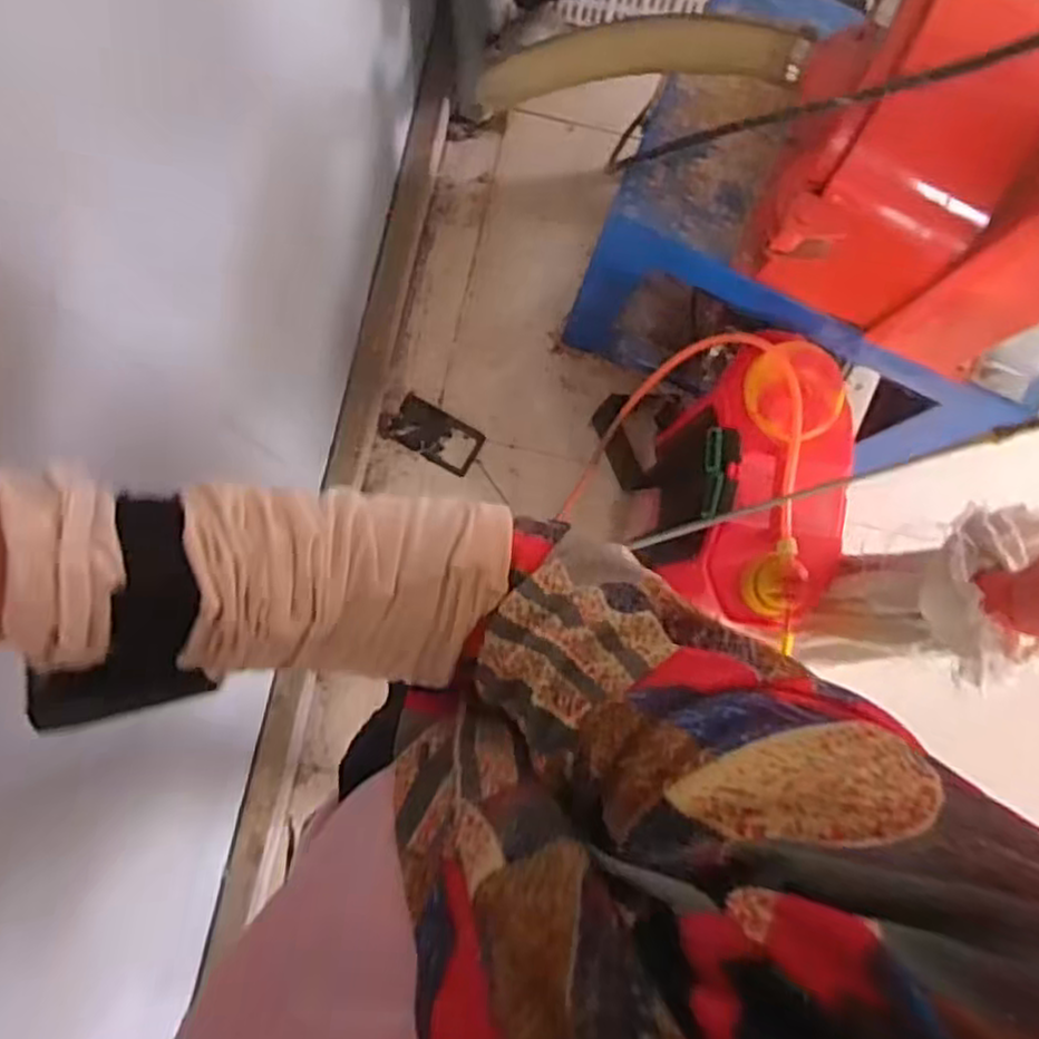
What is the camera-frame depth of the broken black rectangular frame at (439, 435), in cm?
143.1
